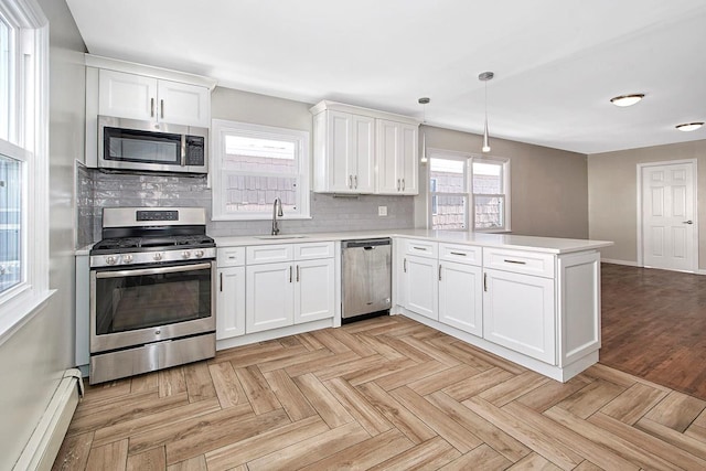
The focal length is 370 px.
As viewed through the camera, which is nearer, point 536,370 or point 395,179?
point 536,370

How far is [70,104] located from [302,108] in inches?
82.7

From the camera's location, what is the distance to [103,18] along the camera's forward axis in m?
2.31

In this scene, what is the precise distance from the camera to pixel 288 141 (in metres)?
3.79

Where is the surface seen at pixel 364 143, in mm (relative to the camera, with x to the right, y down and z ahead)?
(124, -977, 3900)

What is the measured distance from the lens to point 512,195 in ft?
19.3

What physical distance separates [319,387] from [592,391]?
1688 millimetres

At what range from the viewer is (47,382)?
1.74 m

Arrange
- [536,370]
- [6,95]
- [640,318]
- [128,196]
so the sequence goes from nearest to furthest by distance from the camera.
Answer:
1. [6,95]
2. [536,370]
3. [128,196]
4. [640,318]

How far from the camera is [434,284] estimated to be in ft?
11.0

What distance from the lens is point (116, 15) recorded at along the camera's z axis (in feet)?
7.48

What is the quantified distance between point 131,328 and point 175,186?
4.22 ft

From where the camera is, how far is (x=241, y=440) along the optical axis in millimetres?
1790

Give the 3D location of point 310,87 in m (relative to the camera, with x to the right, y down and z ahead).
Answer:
(-0.41, -1.42, 3.50)

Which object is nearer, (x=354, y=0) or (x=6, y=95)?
(x=6, y=95)

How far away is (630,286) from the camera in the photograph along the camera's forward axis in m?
5.14

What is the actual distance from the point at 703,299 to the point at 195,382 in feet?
18.4

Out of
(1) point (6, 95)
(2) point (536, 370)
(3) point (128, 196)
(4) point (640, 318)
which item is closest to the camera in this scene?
(1) point (6, 95)

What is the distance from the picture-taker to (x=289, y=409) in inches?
81.4

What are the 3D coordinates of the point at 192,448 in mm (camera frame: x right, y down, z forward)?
(-759, 1007, 1729)

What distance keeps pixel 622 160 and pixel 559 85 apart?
4.65 m

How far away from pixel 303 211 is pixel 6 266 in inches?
102

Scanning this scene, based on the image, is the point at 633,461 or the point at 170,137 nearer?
the point at 633,461
